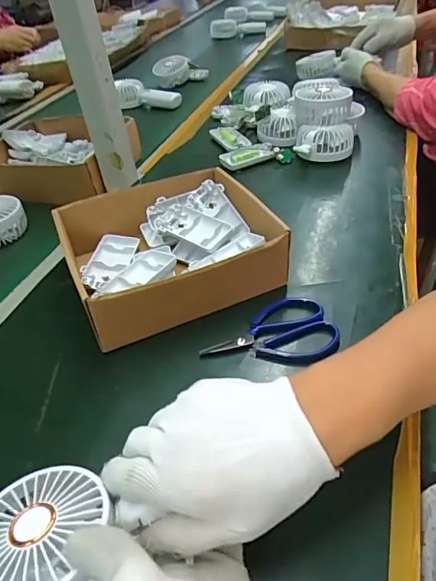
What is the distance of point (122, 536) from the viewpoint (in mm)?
235

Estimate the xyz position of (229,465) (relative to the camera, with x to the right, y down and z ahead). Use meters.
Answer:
(0.006, 0.094, 0.231)

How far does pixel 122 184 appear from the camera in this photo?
0.632 m

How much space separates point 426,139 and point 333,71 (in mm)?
344

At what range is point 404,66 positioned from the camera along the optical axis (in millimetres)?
1047

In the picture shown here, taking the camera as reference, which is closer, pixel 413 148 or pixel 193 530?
pixel 193 530

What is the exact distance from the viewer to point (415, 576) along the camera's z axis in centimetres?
26.8

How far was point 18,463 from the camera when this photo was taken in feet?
1.109

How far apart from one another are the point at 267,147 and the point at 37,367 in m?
0.491

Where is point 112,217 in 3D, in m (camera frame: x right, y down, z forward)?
(-0.129, -0.089, 0.525)

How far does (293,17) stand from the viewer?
119.5 centimetres

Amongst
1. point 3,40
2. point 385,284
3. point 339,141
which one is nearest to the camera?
point 385,284

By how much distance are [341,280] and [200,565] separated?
31.3 cm

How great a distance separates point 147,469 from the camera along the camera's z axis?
0.250 m

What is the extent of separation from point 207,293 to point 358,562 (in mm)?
243

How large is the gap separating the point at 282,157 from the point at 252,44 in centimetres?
87.7

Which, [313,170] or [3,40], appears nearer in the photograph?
[313,170]

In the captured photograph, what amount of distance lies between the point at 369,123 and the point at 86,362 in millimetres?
637

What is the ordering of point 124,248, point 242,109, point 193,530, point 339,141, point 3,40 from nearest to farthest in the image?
point 193,530 < point 124,248 < point 339,141 < point 242,109 < point 3,40

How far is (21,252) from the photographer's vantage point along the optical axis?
599 millimetres

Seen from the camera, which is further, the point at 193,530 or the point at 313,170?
the point at 313,170

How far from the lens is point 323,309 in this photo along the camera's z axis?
0.428 metres

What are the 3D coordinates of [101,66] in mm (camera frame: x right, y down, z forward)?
(-144, -277, 535)
